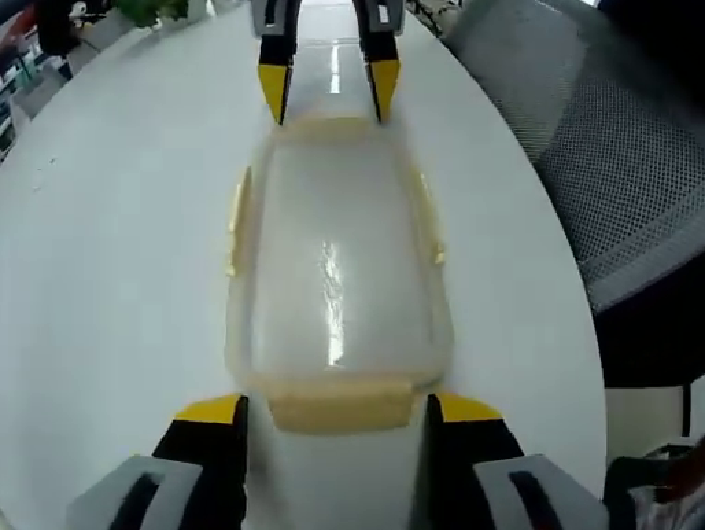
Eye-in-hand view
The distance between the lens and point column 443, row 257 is 15.8 cm.
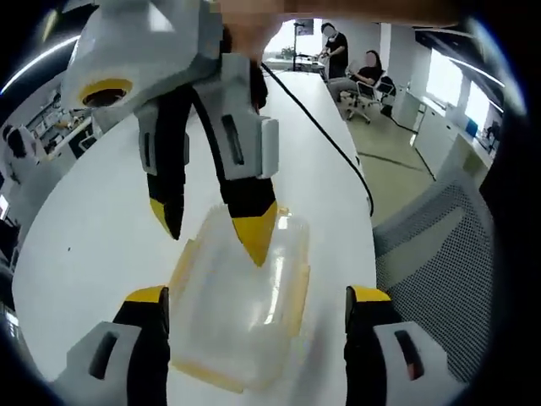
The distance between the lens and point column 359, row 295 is 8.9 cm.
